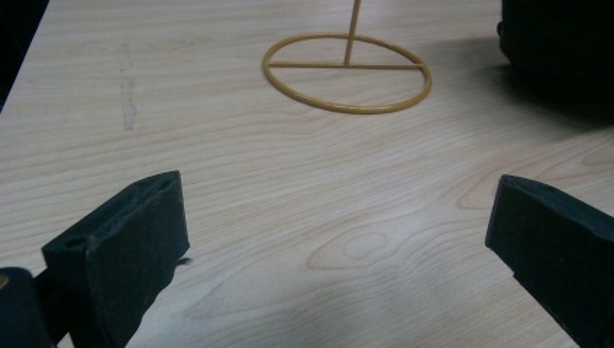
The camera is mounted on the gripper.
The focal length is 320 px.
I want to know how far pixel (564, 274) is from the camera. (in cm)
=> 6.8 cm
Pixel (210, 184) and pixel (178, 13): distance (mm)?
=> 303 mm
